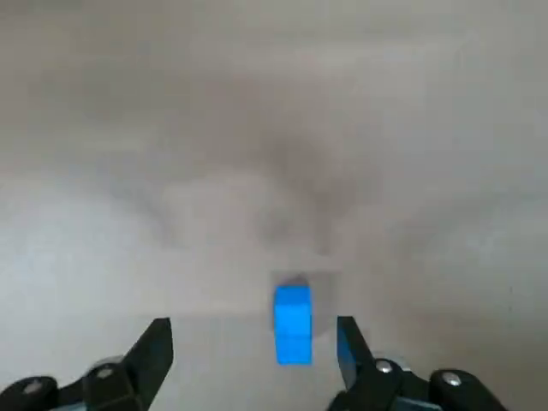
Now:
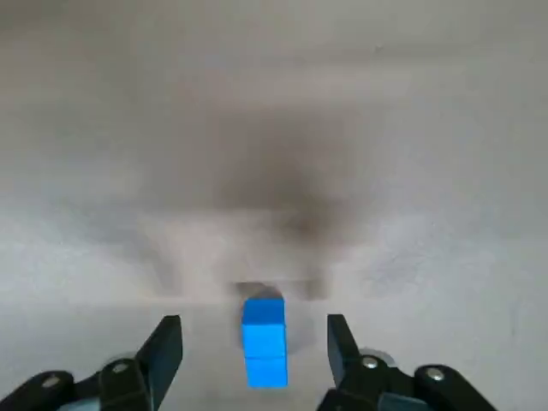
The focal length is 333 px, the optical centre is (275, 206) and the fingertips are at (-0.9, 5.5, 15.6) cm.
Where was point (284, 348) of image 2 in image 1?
[309, 330]
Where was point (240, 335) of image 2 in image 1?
[271, 318]
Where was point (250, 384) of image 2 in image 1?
[279, 361]
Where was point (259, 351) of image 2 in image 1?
[287, 332]
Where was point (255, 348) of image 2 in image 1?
[284, 329]
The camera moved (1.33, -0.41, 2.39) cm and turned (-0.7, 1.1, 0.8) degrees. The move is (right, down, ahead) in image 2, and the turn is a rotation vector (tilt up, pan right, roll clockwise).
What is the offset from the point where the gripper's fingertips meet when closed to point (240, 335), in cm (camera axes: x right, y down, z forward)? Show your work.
Match in image 1: (271, 318)
Lens distortion: small
Corrected for the turn = (271, 318) rotated by (0.7, -1.1, -0.8) degrees = (266, 314)
Parallax in x = 266 − 240 = 26 px
Pixels from centre = 266 − 275 = -9 px
Depth = (focal length × move right − pixels from centre × move ahead) ÷ parallax = (333 × 1.33 − (-9) × 2.39) ÷ 26 = (442.89 − (-21.51)) ÷ 26 = 464.4 ÷ 26 = 17.9 cm
Right of the camera = (x − centre x) × depth ÷ focal length = (240 − 275) × 17.9 ÷ 333 = -1.9 cm
Down from the camera = (y − centre y) × depth ÷ focal length = (335 − 206) × 17.9 ÷ 333 = 6.9 cm
Offset = (right, down, depth) − fingertips = (-1.9, 6.9, 17.9) − (-0.9, 5.5, 15.6) = (-1.0, 1.4, 2.3) cm
Would closing now pinch that exact spot? no
